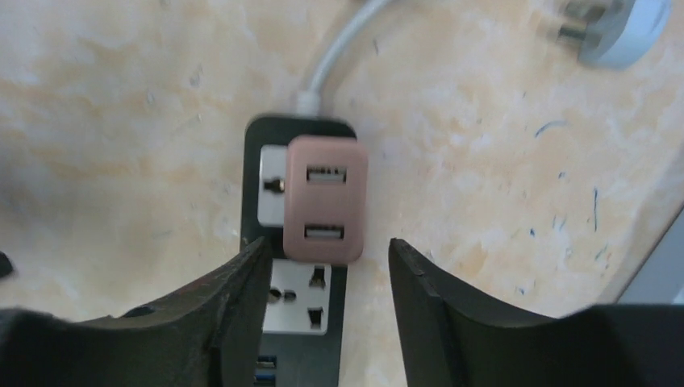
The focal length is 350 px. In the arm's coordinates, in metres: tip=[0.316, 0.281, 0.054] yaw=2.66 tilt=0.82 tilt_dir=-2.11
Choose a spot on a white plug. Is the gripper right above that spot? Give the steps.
White plug: at (625, 24)
Going straight down, the gripper lands at: (332, 243)
Gap right in the image ≈ 0.130 m
Gap up in the image ≈ 0.099 m
Image right, in the arm's axes = (cos(yaw), sin(yaw)) = (cos(2.66), sin(2.66)) = (-0.886, 0.463)
Image up, in the arm's axes = (-sin(yaw), cos(yaw)) = (-0.463, -0.886)
Move = gap right × image right + gap up × image up = 0.130 × (-0.886, 0.463) + 0.099 × (-0.463, -0.886) = (-0.161, -0.028) m
New position = tip + move = (0.316, 0.281) + (-0.161, -0.028) = (0.155, 0.253) m
Distance to move = √((-0.161)² + (-0.028)²) = 0.163 m
Lined up (within 0.02 m)? 0.163 ≥ 0.02, so no
